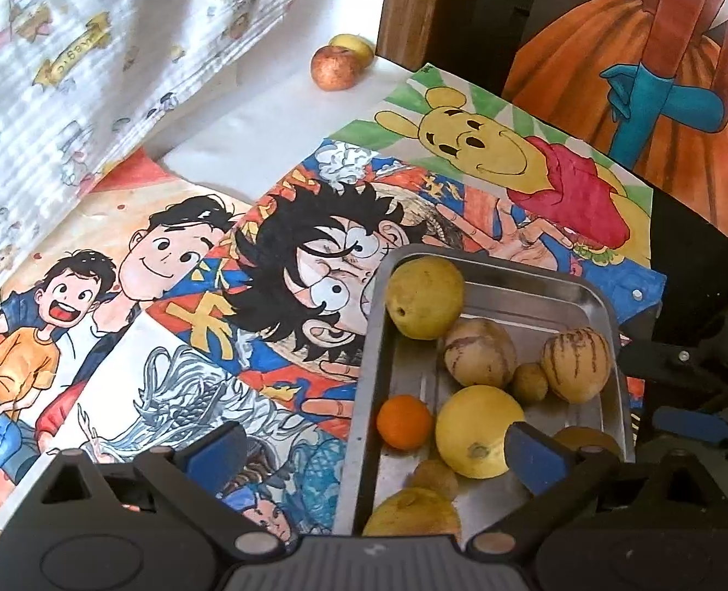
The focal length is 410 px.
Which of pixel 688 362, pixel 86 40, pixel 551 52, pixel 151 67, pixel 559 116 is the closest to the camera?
pixel 688 362

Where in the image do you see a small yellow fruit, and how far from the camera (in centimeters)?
(354,47), 47.8 centimeters

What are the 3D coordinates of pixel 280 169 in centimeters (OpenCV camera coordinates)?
(-8.2, -12.4, 37.7)

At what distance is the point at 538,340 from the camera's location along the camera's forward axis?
0.962 feet

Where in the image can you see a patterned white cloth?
[72,58]

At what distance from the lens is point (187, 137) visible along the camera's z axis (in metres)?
0.39

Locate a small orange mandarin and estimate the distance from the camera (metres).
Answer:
(404, 422), 0.227 metres

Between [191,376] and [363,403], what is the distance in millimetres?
115

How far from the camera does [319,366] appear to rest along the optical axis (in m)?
0.27

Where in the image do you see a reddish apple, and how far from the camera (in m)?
(335, 69), 0.446 m

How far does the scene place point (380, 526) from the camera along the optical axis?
0.17 m

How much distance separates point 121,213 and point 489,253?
0.34 meters

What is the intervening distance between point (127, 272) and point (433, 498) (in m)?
0.28

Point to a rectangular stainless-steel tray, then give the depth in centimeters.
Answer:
(487, 282), 31.9 centimeters

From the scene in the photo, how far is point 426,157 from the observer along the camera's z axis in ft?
1.35

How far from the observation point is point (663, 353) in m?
0.17

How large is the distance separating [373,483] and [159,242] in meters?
0.26

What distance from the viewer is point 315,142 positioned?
409mm

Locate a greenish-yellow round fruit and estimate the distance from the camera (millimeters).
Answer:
[424,298], 252 millimeters

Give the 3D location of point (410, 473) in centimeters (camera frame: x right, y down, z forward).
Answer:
(2.8, 10.9, 23.0)

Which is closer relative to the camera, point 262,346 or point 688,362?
point 688,362

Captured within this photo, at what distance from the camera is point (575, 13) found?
0.50 metres

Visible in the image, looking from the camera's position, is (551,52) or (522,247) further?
(551,52)
